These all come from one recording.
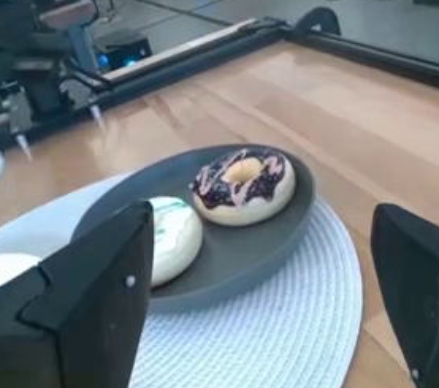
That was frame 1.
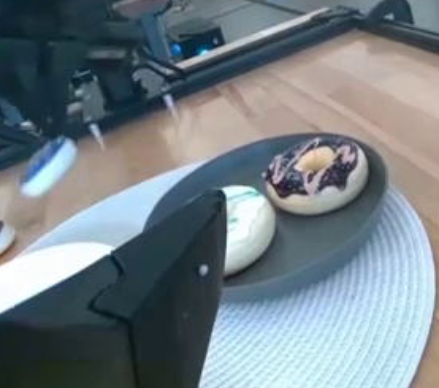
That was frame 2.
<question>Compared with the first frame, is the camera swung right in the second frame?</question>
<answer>No.</answer>
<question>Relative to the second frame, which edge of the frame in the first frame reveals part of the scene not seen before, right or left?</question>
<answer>Right.</answer>
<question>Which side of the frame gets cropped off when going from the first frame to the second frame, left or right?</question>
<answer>Right.</answer>
